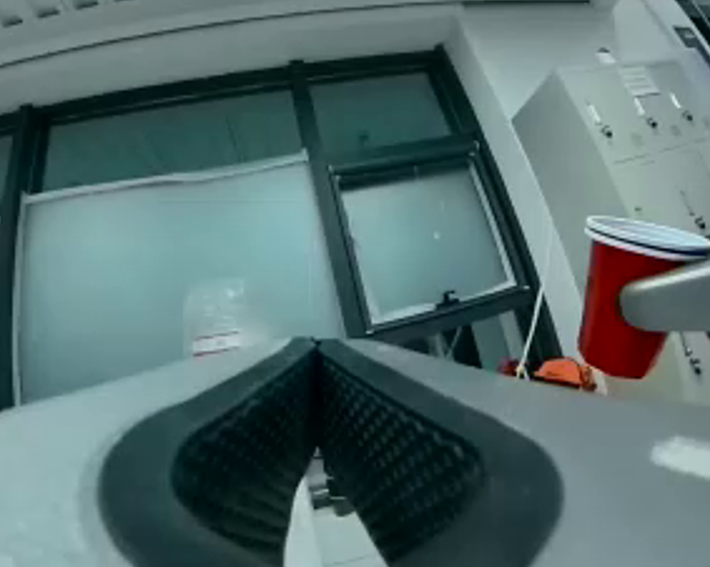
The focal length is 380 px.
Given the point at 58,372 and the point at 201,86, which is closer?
the point at 58,372

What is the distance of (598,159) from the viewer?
1.252 m

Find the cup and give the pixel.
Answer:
(610, 329)

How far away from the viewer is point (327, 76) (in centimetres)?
196.3

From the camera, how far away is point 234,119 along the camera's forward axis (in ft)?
6.291

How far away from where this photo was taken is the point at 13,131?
1.630 metres

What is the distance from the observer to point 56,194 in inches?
64.05

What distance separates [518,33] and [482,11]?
0.247 meters

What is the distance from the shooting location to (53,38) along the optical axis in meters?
1.311

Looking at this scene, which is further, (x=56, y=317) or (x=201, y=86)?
(x=201, y=86)

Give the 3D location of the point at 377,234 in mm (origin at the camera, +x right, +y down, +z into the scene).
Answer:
(113, -235, 1861)

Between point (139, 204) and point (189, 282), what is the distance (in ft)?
1.612

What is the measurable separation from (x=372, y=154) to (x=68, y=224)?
1632mm

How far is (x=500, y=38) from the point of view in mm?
1749

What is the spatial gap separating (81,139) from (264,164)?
1.160m

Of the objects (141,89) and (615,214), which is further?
(141,89)

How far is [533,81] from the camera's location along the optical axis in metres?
1.726

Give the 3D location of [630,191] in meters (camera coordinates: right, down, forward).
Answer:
(1.018, -0.268, 1.228)
